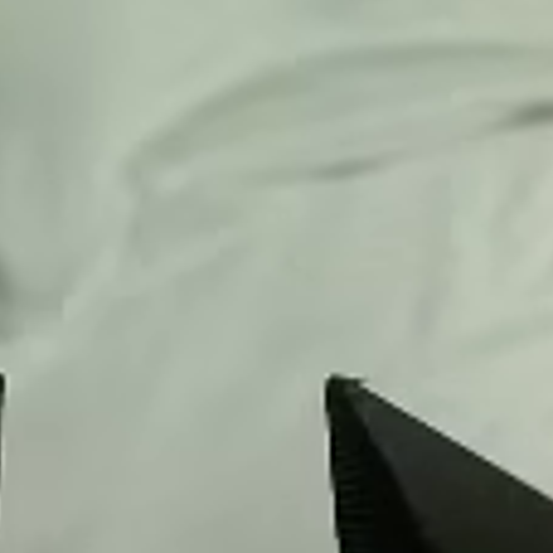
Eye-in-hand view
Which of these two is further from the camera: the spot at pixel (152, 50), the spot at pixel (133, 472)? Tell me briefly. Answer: Farther: the spot at pixel (133, 472)
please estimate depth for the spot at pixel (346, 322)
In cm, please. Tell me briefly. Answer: Approximately 29.4 cm.
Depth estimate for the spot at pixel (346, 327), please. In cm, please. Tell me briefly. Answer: Roughly 29.5 cm.
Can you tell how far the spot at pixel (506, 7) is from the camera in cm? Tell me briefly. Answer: I'd estimate 26.9 cm.
